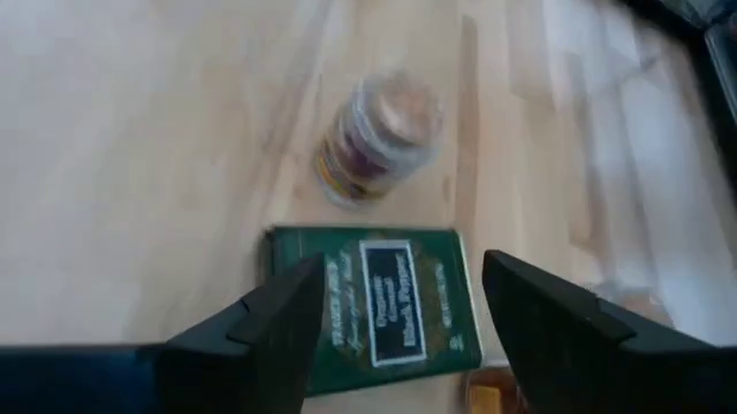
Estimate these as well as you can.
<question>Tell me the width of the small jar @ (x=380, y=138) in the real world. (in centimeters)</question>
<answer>~4.2 centimeters</answer>
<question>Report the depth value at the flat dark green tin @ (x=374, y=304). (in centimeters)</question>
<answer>~12.9 centimeters</answer>
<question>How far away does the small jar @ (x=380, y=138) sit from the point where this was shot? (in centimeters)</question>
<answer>~14.2 centimeters</answer>
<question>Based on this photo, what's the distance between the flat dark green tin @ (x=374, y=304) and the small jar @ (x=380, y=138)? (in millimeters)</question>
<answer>~61 millimeters</answer>
